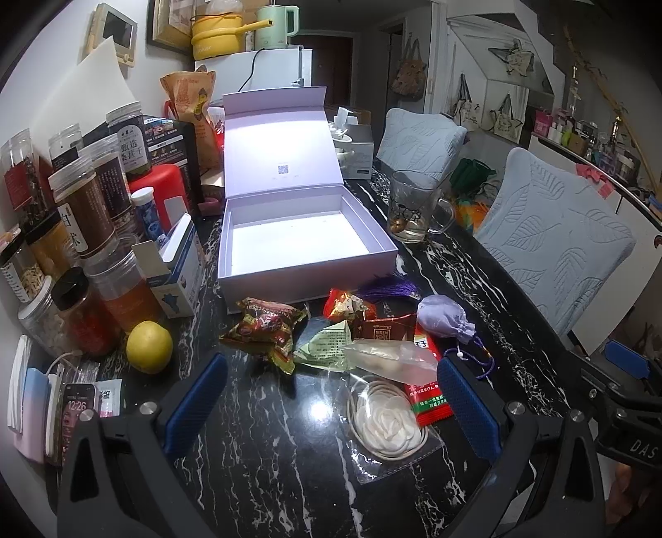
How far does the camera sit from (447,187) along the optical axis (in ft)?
6.932

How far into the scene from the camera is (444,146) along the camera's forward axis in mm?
664

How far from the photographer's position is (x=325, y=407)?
0.724 ft

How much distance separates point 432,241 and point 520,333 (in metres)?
0.229

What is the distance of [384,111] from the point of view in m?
2.663

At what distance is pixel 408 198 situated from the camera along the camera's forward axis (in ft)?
1.201

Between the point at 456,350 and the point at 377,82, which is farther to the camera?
the point at 377,82

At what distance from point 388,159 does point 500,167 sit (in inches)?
64.16

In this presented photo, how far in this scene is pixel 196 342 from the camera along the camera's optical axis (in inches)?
10.40

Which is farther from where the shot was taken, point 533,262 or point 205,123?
point 533,262

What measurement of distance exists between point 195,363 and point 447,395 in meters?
0.253

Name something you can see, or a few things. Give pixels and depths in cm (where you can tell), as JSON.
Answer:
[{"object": "open white box", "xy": [306, 265], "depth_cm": 28.5}, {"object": "crinkled brown snack packet", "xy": [265, 327], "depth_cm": 22.3}, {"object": "red sachet", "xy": [425, 393], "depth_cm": 21.6}, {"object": "green paper packet", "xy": [326, 343], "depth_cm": 24.8}, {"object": "glass mug", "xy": [415, 207]}, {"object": "black marbled bench", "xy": [269, 434], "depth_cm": 19.6}]

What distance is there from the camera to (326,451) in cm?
18.7

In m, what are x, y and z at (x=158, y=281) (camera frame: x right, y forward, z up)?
(-0.197, 0.245, -0.001)

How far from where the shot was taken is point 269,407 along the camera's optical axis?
0.711 feet

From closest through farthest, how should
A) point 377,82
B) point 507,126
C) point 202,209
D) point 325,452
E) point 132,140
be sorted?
1. point 325,452
2. point 132,140
3. point 202,209
4. point 507,126
5. point 377,82

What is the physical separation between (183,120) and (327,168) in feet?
1.020

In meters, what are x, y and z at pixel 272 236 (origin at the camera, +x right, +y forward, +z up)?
(-0.097, 0.422, 0.075)
